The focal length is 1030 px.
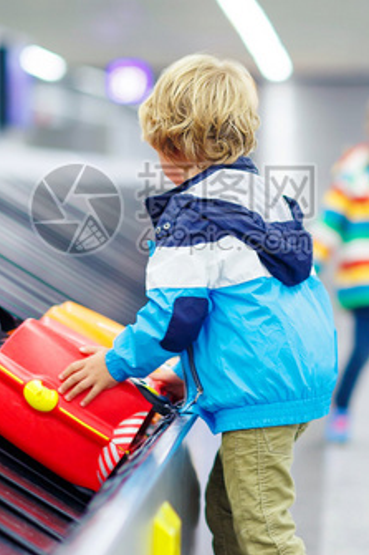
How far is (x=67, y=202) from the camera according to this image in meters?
6.44

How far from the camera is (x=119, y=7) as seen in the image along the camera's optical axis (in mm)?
14730

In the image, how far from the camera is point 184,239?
203cm

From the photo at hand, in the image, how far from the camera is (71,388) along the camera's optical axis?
7.21 feet

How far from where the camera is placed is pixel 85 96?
14912 mm

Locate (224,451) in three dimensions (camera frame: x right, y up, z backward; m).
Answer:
(0.08, -0.36, -2.18)

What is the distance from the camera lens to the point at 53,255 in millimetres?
4693

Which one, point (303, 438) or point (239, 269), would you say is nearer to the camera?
point (239, 269)

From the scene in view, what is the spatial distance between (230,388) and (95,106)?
1378 centimetres

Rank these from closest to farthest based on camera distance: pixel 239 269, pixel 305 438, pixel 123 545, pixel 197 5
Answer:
pixel 123 545, pixel 239 269, pixel 305 438, pixel 197 5

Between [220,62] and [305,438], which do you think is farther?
[305,438]

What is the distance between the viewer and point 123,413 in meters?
2.25

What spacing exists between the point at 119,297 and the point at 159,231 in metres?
2.64

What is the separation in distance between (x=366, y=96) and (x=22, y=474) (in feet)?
71.8

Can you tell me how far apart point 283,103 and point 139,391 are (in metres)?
21.7

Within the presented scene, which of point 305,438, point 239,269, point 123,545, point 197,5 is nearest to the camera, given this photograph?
point 123,545

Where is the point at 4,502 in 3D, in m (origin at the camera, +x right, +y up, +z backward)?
(-0.36, -0.45, -2.09)

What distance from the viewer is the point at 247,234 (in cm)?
205

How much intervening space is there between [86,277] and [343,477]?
1.41m

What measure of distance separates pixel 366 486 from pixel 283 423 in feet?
6.83

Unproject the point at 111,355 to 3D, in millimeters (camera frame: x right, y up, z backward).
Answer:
(-148, -157, -2102)

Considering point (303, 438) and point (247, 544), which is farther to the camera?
point (303, 438)

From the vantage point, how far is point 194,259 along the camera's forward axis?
2.01 m
